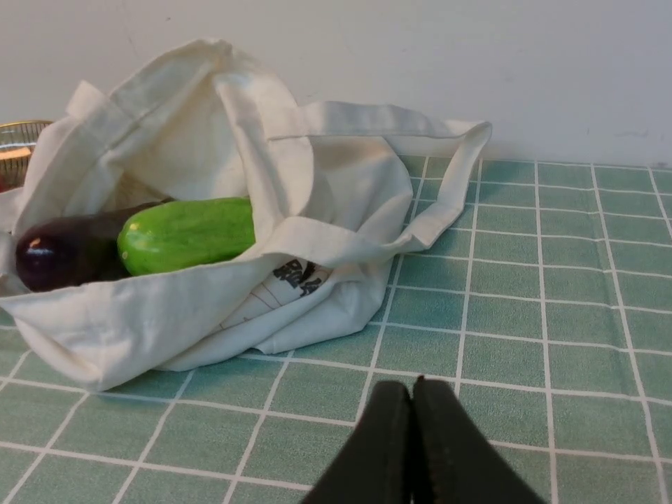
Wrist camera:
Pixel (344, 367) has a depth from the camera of 34.1 cm.
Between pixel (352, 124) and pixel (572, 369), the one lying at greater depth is pixel (352, 124).
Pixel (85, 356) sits 31.5 cm from the camera.
